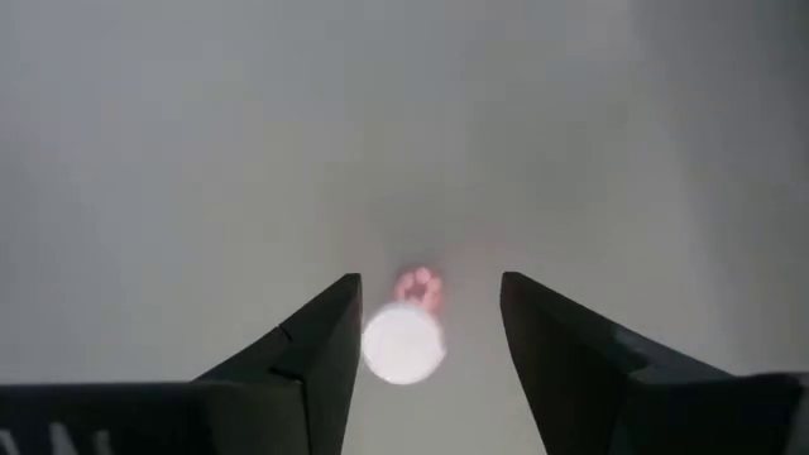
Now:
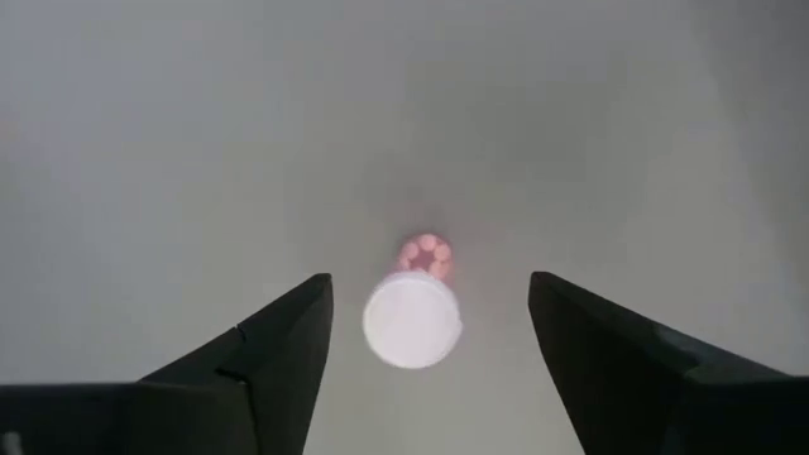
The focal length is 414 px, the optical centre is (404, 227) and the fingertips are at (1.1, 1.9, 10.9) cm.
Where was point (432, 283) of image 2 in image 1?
[423, 313]
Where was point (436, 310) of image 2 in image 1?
[425, 336]
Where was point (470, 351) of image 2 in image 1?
[453, 374]
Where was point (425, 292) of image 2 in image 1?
[417, 321]
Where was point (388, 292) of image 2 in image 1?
[384, 320]
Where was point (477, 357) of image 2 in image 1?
[458, 379]
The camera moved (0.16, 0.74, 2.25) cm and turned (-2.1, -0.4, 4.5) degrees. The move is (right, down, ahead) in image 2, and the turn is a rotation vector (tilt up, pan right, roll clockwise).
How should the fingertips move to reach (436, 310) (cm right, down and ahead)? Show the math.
Match in image 1: (425, 336)
Lens distortion: small
Without the rotation = (425, 336) rotated by (2.1, 0.4, -4.5) degrees = (436, 318)
Shift in y = 318 - 310 = 8 px, too small to triangulate
Depth by eye ~ 10.8 cm
Right of the camera = (x - centre x) * depth / focal length = (436 - 404) * 10.8 / 414 = 0.8 cm
Down from the camera = (y - centre y) * depth / focal length = (310 - 227) * 10.8 / 414 = 2.2 cm
Offset = (right, down, depth) - fingertips = (0.8, 2.2, 10.8) - (1.1, 1.9, 10.9) = (-0.3, 0.3, -0.1) cm
Between the fingers? yes
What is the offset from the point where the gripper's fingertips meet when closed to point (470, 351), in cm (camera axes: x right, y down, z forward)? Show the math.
Match in image 1: (453, 374)
Lens distortion: small
Without the rotation = (453, 374) rotated by (2.1, 0.4, -4.5) degrees = (466, 353)
Shift in x = 466 - 470 = -4 px, too small to triangulate
Depth by eye ~ 17.3 cm
Right of the camera = (x - centre x) * depth / focal length = (470 - 404) * 17.3 / 414 = 2.8 cm
Down from the camera = (y - centre y) * depth / focal length = (351 - 227) * 17.3 / 414 = 5.2 cm
Offset = (right, down, depth) - fingertips = (2.8, 5.2, 17.3) - (1.1, 1.9, 10.9) = (1.7, 3.3, 6.4) cm
Between the fingers? no
